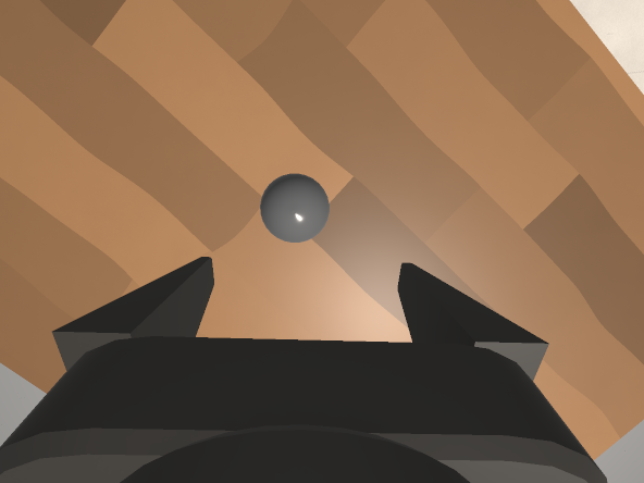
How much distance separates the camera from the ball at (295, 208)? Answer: roughly 18.4 cm
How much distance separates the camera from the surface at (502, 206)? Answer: roughly 23.4 cm
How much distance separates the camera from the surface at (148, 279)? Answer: roughly 23.0 cm
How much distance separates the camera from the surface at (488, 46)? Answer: roughly 21.3 cm
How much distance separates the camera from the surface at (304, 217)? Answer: roughly 18.5 cm
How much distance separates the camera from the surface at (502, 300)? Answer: roughly 24.9 cm
